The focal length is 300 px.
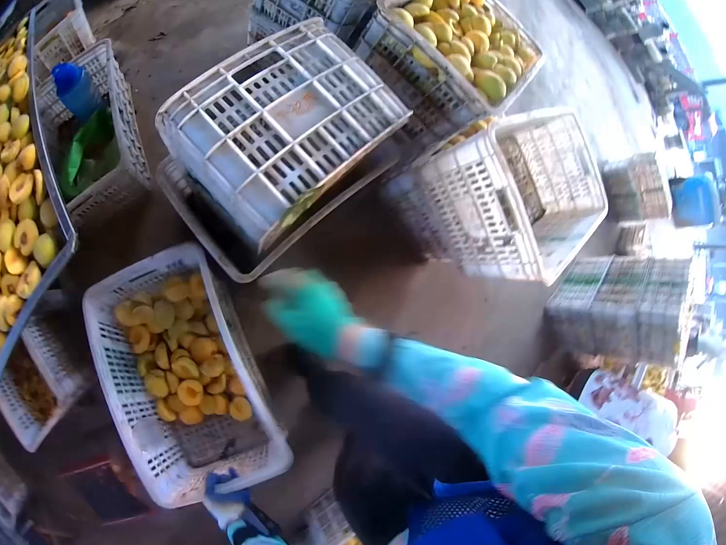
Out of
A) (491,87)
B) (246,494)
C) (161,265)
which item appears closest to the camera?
(246,494)

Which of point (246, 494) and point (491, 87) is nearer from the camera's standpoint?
point (246, 494)

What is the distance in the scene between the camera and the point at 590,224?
68.1 centimetres

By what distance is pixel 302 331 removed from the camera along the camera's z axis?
1.099 ft

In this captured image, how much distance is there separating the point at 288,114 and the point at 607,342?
1.543 meters

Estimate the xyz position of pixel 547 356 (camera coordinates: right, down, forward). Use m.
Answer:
(1.076, 0.479, 1.455)

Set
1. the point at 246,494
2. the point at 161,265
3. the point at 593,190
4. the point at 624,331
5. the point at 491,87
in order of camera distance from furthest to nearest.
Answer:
the point at 624,331
the point at 593,190
the point at 161,265
the point at 491,87
the point at 246,494

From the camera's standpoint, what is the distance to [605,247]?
178.8 centimetres

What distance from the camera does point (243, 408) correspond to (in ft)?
2.353

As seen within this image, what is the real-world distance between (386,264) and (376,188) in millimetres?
283

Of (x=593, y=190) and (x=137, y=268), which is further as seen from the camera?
(x=593, y=190)

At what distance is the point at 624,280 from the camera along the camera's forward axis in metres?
1.094

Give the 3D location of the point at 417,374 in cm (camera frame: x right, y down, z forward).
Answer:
(5.9, 10.9, 30.6)

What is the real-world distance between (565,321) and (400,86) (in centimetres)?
142.2

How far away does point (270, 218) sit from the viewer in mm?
391

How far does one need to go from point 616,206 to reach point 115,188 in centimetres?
306.4

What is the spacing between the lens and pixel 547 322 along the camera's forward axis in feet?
4.540

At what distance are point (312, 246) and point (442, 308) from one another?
563 millimetres

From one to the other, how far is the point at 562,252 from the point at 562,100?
1.878 m

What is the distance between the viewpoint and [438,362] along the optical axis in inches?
12.02

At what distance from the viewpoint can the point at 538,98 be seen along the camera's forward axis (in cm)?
144.6

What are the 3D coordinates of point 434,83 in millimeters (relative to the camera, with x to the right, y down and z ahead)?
(152, -416, 549)
